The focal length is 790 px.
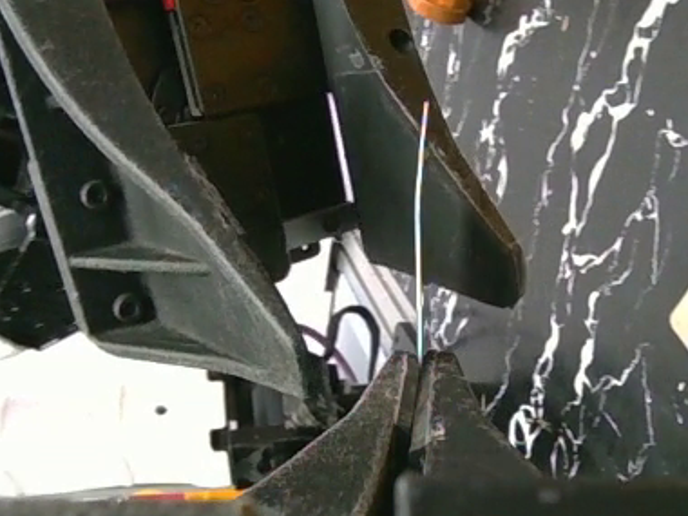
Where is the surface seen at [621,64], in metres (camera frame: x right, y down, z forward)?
(0.129, -0.090, 0.353)

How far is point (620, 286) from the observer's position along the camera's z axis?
13.51 inches

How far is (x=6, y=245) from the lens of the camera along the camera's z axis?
30.6cm

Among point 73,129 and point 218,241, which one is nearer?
point 218,241

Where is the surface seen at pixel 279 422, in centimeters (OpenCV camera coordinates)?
(-3.7, 10.0, 48.3)

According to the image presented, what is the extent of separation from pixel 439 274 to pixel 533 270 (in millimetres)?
237

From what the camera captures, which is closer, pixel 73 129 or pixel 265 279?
pixel 265 279

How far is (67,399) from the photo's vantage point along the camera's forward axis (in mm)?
480

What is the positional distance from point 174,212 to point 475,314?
0.350m

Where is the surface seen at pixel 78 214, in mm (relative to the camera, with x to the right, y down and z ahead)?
(-61, -10, 194)

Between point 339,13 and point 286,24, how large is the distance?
0.049ft

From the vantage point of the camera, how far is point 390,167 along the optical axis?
0.209 metres

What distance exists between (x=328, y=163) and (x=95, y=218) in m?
0.070

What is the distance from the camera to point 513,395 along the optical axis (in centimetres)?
44.0

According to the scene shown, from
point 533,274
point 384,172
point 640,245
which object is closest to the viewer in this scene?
point 384,172

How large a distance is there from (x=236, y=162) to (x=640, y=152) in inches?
7.95

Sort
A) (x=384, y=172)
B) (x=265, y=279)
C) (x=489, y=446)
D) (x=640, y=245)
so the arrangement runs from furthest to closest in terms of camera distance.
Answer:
(x=640, y=245) > (x=384, y=172) > (x=265, y=279) > (x=489, y=446)

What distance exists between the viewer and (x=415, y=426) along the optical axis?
104mm

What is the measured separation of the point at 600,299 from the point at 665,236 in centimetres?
5.6

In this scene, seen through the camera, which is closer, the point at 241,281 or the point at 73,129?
the point at 241,281

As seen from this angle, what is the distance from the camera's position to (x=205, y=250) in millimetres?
170

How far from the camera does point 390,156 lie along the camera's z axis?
0.209m

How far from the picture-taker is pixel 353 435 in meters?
0.100
